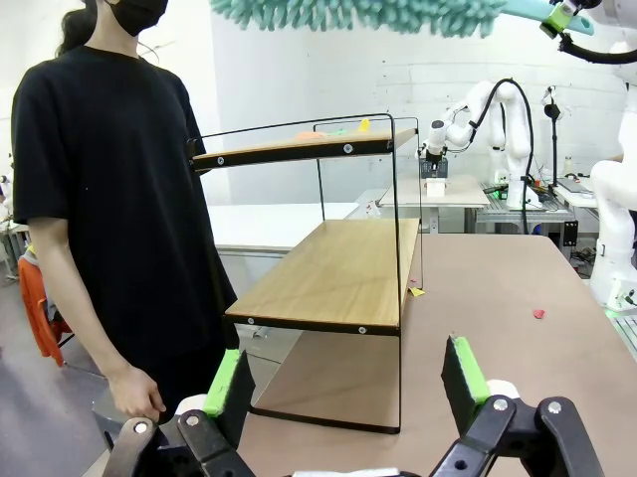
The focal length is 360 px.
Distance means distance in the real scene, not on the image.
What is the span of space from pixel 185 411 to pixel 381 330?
270 millimetres

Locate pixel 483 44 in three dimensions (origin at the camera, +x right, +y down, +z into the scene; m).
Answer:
(1.595, -1.961, 2.884)

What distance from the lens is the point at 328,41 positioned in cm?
326.1

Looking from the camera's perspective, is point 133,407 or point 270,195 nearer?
point 133,407

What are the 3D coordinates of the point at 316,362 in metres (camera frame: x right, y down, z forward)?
(-0.006, 0.188, 0.554)

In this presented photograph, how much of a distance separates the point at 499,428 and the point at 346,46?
3779 millimetres

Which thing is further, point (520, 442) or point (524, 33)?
point (524, 33)

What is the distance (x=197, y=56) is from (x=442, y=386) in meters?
2.067

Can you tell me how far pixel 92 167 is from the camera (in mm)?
487

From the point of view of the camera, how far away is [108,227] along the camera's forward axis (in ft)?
1.715

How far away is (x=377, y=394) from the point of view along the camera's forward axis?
1.537ft

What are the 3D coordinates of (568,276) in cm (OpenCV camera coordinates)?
(58.7, 7.6, 70.6)

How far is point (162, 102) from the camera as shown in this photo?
0.612 metres

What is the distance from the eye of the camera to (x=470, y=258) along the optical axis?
87.1cm

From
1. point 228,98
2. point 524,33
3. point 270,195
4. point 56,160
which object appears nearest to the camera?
point 56,160

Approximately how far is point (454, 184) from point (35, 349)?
3.324 meters

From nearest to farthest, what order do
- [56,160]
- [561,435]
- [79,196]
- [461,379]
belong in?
[561,435] < [461,379] < [56,160] < [79,196]

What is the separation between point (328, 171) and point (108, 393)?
3.082 m

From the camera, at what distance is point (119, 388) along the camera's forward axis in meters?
0.503

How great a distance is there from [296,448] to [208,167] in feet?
1.106

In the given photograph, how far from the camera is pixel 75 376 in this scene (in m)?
1.822

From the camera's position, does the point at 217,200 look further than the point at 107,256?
Yes

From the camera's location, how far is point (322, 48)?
3.301 m
